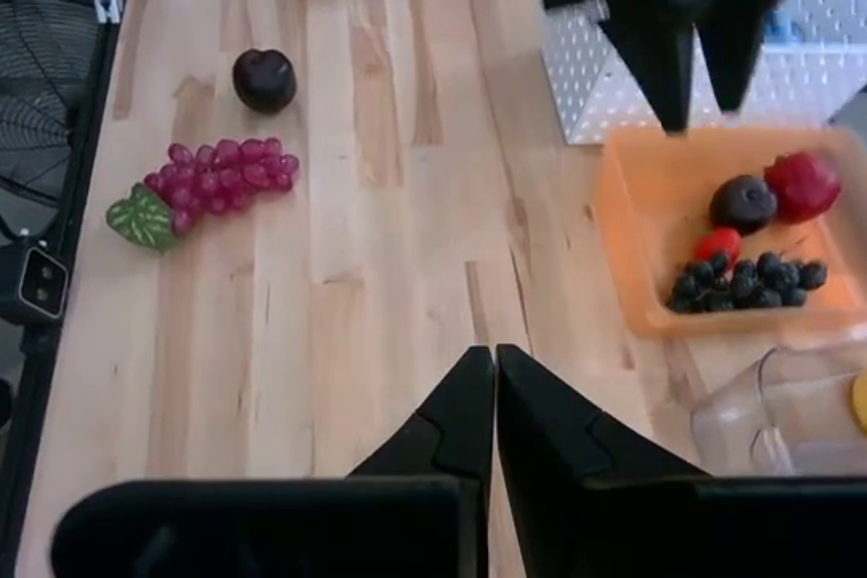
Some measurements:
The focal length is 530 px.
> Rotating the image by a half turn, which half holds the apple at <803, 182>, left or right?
left
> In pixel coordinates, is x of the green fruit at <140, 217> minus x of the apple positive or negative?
negative
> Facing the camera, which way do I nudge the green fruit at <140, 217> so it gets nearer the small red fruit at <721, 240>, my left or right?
left
